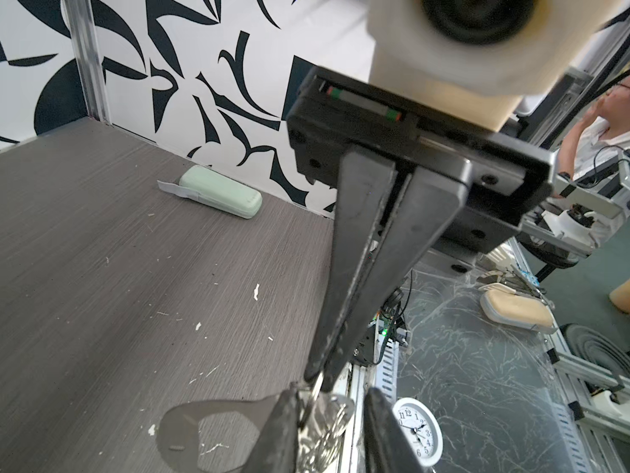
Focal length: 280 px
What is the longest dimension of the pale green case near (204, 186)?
The estimate for the length of the pale green case near (204, 186) is 17.8 centimeters.

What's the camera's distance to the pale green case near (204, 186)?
The distance between the lens and the pale green case near (204, 186) is 61.5 centimeters.

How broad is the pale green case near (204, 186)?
The breadth of the pale green case near (204, 186) is about 7.6 centimeters.

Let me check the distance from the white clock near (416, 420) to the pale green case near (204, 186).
The distance from the white clock near (416, 420) to the pale green case near (204, 186) is 56.9 centimeters.

